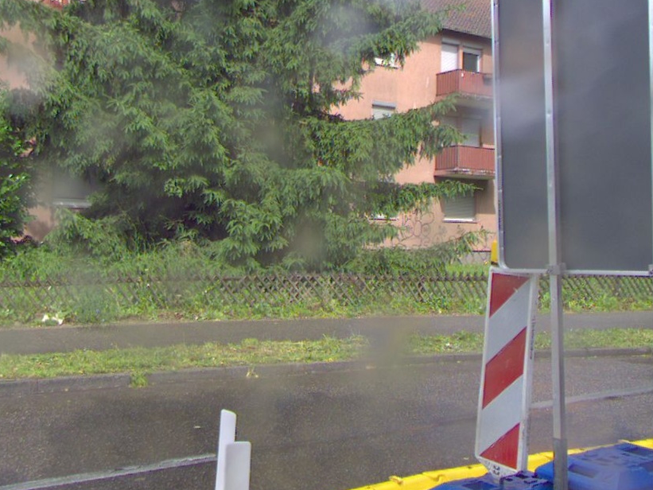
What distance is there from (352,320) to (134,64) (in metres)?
5.85

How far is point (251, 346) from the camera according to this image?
352 inches

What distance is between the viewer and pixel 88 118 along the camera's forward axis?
14.2 m

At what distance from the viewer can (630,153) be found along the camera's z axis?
3.88 m

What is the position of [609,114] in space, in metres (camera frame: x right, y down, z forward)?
(1.31, -0.59, 3.97)

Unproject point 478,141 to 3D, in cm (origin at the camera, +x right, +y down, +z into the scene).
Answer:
(576, -387, 3188)

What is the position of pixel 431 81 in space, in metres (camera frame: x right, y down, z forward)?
(3.98, -6.14, 31.59)

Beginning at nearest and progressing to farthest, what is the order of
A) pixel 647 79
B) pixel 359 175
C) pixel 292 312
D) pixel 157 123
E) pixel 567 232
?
pixel 647 79 < pixel 567 232 < pixel 292 312 < pixel 157 123 < pixel 359 175

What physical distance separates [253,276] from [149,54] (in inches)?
167

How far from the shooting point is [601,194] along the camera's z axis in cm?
408

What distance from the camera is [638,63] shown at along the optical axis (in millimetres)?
3852

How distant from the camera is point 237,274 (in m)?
12.6

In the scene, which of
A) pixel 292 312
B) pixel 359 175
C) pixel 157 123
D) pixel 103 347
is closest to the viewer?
pixel 103 347

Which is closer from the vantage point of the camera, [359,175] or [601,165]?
[601,165]

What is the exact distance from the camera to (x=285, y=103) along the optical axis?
19283 millimetres

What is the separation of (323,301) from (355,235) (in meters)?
1.34

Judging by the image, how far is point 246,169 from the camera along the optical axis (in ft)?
46.7

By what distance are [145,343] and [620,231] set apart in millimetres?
6008

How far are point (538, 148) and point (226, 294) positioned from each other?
29.2 ft

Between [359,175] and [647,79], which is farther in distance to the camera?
[359,175]

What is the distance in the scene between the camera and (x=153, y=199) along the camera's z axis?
16.2 meters

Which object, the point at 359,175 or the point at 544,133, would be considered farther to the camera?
the point at 359,175

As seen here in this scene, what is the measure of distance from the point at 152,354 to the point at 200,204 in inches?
276
